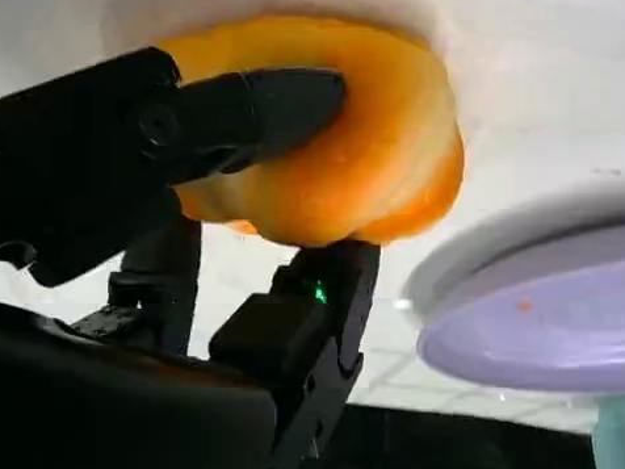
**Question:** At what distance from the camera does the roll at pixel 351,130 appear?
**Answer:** 4.7 in

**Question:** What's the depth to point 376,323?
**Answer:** 12.8 in

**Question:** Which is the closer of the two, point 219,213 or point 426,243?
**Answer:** point 219,213

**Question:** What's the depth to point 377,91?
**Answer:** 4.8 in

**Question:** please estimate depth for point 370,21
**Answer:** 5.5 in

